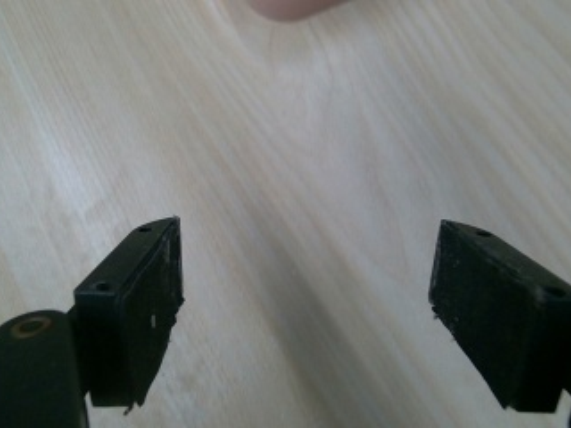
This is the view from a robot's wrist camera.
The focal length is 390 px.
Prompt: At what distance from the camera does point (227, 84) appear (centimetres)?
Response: 16.1 cm, roughly.

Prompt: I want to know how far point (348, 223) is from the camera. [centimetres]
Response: It's about 15.5 cm away.

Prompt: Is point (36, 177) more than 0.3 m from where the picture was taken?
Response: No.

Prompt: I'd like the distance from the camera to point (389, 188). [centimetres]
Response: Point (389, 188) sits about 15.7 cm away.

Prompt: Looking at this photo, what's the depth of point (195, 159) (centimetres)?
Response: 15.6 cm.

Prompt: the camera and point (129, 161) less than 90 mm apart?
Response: No.

